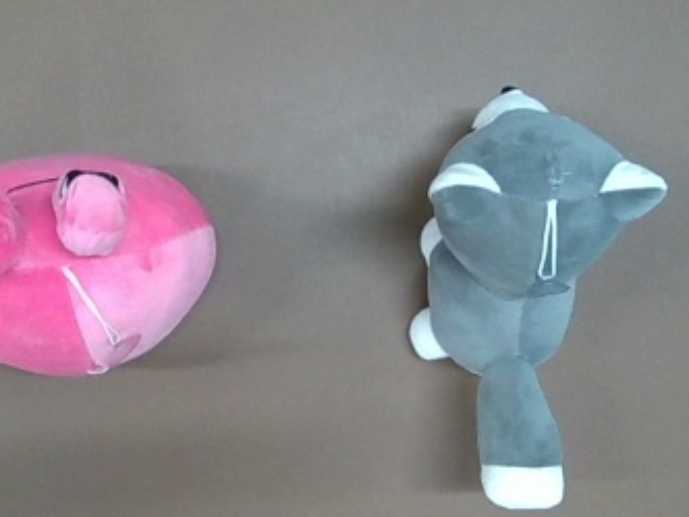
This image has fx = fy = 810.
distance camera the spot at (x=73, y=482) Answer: Around 609 millimetres.
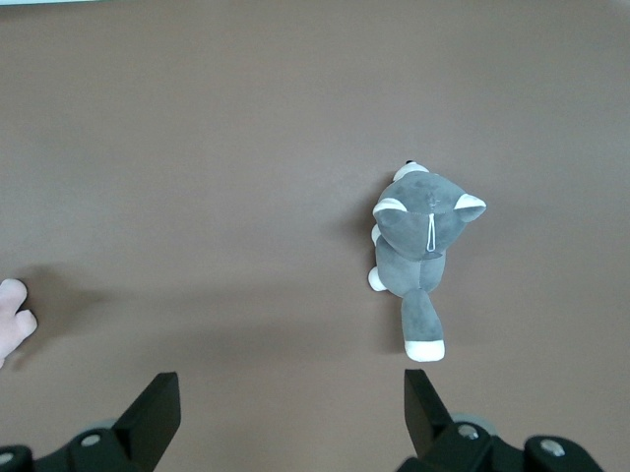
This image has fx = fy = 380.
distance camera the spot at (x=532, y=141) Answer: Around 615 millimetres.
